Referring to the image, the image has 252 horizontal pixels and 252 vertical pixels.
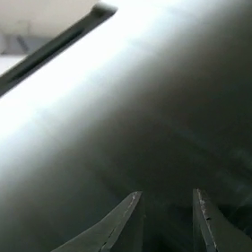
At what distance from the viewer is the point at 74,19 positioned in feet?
2.88

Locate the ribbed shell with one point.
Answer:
[161,86]

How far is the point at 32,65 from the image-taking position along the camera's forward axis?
391 millimetres

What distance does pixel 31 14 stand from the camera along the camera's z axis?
0.94m

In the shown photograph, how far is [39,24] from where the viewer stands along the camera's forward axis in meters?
0.96
